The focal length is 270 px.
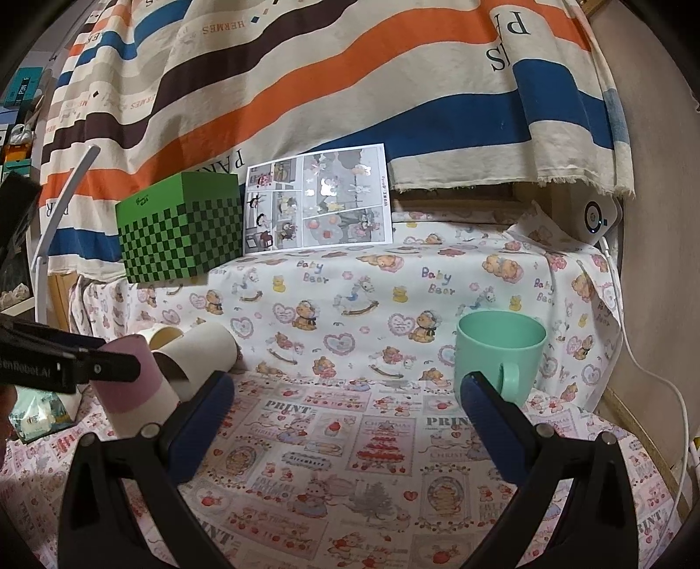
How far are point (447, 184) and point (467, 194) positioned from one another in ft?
0.29

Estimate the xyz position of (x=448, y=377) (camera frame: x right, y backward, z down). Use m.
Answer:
(0.118, -0.290, 0.098)

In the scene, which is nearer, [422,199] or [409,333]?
[409,333]

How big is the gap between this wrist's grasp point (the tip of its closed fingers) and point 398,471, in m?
0.12

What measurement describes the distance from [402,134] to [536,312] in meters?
0.28

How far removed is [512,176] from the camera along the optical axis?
23.5 centimetres

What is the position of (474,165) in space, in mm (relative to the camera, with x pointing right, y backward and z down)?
(142, -251, -145)

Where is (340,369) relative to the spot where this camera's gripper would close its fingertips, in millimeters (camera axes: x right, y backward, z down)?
(-11, -185, 53)

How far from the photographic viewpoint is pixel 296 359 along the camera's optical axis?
1.052 ft

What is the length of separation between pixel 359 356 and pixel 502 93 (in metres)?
0.35

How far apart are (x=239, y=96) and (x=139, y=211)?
254 millimetres

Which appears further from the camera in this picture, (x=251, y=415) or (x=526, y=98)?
(x=251, y=415)

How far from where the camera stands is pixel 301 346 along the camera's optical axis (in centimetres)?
31.2

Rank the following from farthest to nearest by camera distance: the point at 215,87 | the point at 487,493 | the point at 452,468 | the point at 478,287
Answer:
1. the point at 215,87
2. the point at 478,287
3. the point at 452,468
4. the point at 487,493

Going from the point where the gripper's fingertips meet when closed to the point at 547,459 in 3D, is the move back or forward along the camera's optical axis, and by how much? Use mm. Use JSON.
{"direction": "back", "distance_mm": 82}

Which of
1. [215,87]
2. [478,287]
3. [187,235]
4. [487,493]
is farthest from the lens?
[215,87]

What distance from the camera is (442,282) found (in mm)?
254

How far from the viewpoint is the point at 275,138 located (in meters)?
0.36

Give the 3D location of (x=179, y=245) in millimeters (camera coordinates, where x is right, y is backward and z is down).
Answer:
(-206, -278, -61)

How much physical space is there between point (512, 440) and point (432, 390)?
0.748ft

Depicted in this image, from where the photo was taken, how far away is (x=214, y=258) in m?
0.32

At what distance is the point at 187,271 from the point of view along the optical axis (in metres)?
0.29

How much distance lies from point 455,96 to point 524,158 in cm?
10.3

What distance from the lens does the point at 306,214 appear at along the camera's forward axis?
36.8 centimetres

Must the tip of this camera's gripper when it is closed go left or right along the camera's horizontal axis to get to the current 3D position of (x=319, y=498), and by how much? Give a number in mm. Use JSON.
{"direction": "left", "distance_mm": 22}

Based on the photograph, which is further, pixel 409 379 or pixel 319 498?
pixel 409 379

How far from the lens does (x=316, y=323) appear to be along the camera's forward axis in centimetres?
29.5
